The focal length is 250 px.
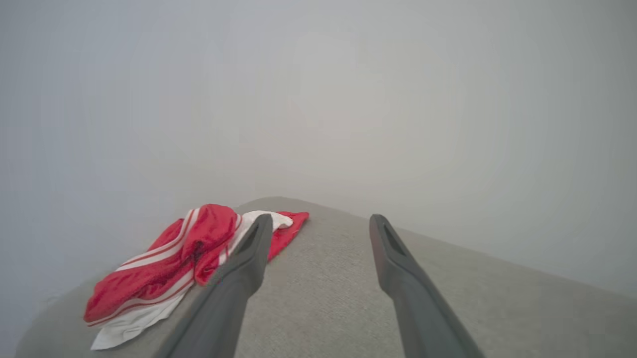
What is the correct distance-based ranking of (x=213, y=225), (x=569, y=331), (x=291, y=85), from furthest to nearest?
(x=291, y=85) > (x=213, y=225) > (x=569, y=331)

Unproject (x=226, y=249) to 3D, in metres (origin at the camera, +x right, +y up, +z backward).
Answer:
(-0.136, -0.107, -0.366)

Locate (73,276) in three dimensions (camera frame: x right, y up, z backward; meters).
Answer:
(-0.697, -0.282, -0.668)

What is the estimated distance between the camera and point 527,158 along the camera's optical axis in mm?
363

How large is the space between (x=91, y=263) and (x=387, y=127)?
902mm

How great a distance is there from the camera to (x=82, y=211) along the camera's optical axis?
66.2cm

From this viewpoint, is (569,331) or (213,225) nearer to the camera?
(569,331)

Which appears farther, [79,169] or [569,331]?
[79,169]

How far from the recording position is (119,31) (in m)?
0.624

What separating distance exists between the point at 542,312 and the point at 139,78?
37.81 inches

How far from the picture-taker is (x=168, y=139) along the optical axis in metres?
0.774

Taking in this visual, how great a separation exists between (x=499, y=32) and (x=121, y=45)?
33.67 inches

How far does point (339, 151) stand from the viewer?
0.581 m

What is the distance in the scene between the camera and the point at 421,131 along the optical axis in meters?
0.448

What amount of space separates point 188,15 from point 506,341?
98.4cm

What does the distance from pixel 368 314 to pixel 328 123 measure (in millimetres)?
415

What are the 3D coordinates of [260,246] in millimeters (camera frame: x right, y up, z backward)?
(-20, -25, -88)

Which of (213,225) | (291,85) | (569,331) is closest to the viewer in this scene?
(569,331)

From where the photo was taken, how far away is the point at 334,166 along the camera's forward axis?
60.4 cm

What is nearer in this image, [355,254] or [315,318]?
[315,318]

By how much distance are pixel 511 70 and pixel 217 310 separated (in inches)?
17.79

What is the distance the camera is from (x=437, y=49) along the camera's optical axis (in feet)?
1.267

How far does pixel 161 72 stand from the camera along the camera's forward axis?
2.337 ft
